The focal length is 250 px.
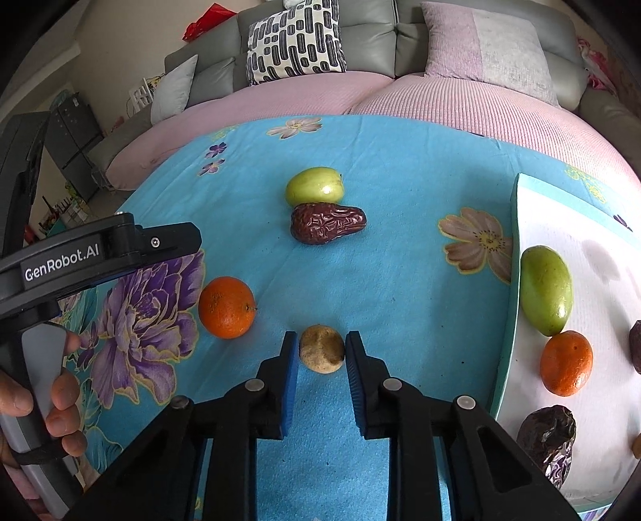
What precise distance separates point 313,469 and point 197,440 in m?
0.07

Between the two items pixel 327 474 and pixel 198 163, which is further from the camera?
pixel 198 163

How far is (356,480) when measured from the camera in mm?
89

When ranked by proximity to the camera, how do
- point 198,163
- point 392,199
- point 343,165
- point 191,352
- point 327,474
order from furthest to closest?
point 198,163 → point 343,165 → point 392,199 → point 191,352 → point 327,474

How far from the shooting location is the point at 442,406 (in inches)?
2.66

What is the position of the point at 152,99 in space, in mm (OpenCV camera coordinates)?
(-1335, -1406, 1227)

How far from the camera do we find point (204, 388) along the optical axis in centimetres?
13.3

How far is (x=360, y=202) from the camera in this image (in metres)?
0.20

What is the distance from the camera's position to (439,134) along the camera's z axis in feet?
0.79

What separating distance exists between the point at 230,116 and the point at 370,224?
0.56 metres

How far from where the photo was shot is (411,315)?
0.13m

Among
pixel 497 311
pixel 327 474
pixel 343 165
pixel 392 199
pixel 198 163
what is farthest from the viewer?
pixel 198 163

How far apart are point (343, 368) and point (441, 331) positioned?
5.9 cm

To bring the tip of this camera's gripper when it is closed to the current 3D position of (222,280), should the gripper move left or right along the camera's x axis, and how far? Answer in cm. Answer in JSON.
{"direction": "left", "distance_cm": 5.9}

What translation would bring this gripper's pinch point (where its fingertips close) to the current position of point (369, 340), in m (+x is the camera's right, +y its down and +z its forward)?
(0.027, -0.001, 0.003)

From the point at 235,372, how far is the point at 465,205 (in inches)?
8.43

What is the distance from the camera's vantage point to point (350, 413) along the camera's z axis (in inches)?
4.35

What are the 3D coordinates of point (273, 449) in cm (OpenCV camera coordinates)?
(-2.4, 9.2, 10.5)

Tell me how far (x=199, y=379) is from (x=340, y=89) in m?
0.65

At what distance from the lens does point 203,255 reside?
0.20 m

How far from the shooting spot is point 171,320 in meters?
0.17

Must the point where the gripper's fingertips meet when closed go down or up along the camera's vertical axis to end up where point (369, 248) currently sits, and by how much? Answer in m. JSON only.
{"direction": "up", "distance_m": 0.055}

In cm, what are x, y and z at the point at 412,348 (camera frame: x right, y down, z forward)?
(5.1, 4.0, 12.3)

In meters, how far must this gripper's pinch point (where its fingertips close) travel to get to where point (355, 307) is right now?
0.03

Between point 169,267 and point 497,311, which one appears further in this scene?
point 169,267

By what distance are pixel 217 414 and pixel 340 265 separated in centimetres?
12.3

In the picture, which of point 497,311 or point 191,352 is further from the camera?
point 191,352
